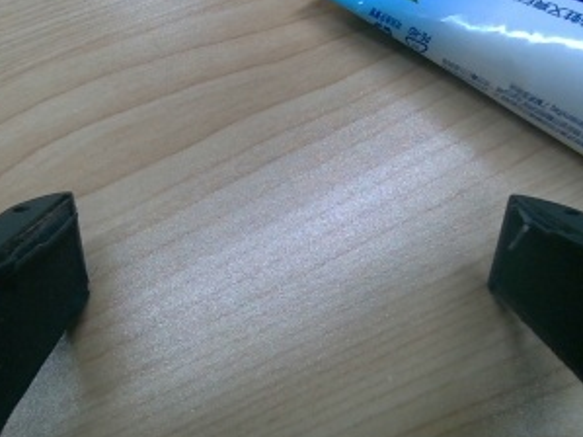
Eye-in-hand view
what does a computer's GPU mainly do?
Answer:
It handles graphics and other highly parallel calculations.
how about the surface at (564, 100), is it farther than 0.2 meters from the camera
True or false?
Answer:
false
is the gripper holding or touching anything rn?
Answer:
No, the jaws are open with nothing between them.
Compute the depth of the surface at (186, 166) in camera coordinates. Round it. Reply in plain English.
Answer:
Roughly 0.11 meters from the viewpoint.
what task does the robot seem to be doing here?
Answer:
Unclear, maybe about to pick something up
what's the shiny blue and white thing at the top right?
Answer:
It looks like a plastic package or tube with small printed text on it.
